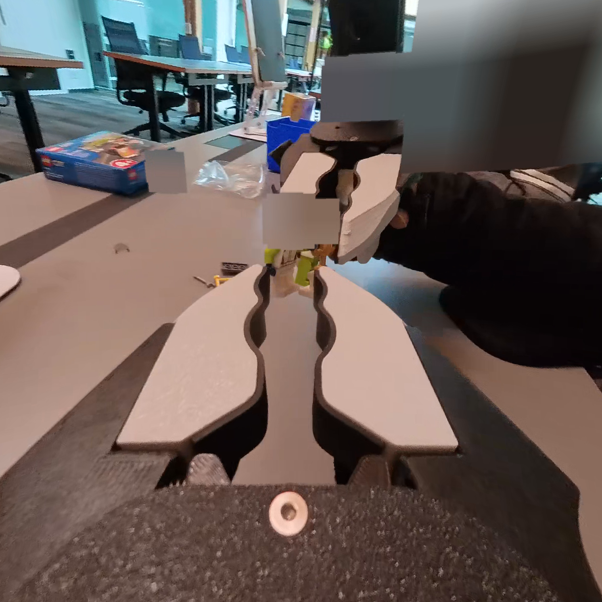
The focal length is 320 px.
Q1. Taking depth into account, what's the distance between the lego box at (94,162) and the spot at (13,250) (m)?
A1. My estimate is 0.200 meters.

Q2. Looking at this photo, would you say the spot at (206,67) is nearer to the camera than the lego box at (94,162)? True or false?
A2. False

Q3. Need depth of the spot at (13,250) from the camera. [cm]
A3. About 32.6 centimeters from the camera.

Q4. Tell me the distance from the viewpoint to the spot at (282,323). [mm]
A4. The camera is 306 millimeters from the spot at (282,323).

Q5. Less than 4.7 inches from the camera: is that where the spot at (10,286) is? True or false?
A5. False

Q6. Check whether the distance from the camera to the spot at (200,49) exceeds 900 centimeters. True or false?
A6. False

